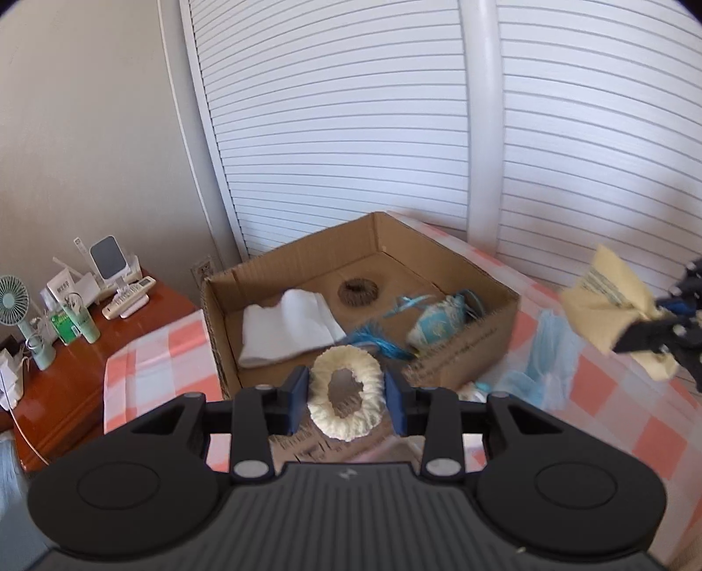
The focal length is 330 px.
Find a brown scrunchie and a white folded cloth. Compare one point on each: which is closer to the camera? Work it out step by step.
Brown scrunchie: at (358, 291), depth ≈ 38.2 cm
White folded cloth: at (289, 331), depth ≈ 34.0 cm
Compare the depths: 34.0 < 38.2
Closer to the camera: white folded cloth
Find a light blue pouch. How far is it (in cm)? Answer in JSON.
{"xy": [436, 325], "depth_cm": 30.7}
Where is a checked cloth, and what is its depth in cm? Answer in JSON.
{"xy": [614, 396], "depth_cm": 22.9}
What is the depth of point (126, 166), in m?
0.68
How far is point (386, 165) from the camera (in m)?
0.56
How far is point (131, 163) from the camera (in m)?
0.69
